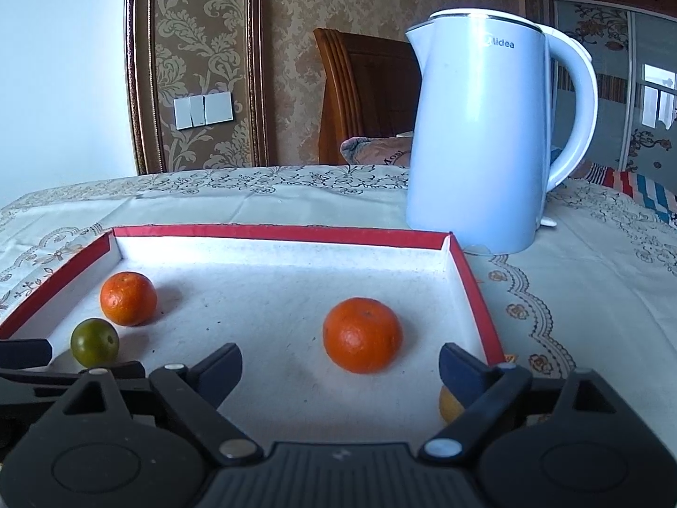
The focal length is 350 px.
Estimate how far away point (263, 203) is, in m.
0.42
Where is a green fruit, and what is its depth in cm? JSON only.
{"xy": [94, 342], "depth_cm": 16.9}
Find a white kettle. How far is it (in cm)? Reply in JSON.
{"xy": [480, 174], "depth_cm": 29.5}
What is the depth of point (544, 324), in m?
0.22
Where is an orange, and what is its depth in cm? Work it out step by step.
Position in the image: (363, 333)
Opposite edges: (323, 335), (402, 335)
Apparent size = 402 − 323 = 79 px
True size ≈ 4.2 cm
Distance = focal length × true size ÷ apparent size = 350 × 4.2 ÷ 79 = 18.6 cm
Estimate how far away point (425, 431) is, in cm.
15.4
